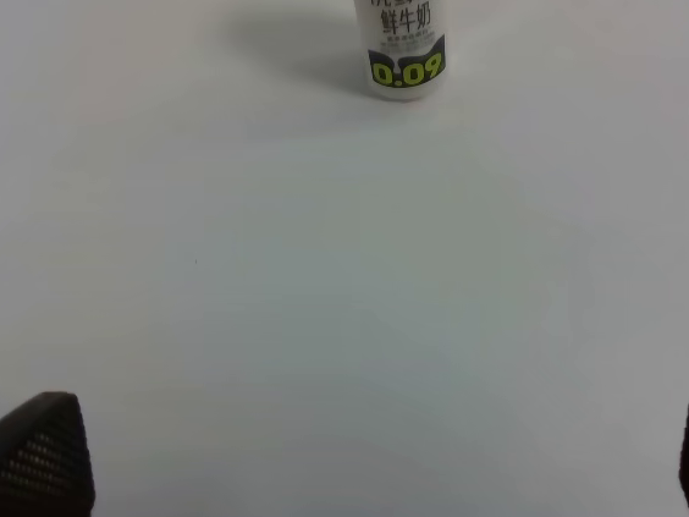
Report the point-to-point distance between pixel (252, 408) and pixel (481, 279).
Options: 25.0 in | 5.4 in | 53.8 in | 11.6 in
5.4 in

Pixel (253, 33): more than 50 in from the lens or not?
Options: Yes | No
No

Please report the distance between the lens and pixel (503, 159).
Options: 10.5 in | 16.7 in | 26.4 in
16.7 in

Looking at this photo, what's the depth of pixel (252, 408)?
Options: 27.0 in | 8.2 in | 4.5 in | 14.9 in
14.9 in

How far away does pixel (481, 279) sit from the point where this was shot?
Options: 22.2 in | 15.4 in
15.4 in

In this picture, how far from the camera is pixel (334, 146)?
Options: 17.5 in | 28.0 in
17.5 in

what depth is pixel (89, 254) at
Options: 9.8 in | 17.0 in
17.0 in

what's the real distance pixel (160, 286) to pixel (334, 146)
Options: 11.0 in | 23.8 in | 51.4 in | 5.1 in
5.1 in

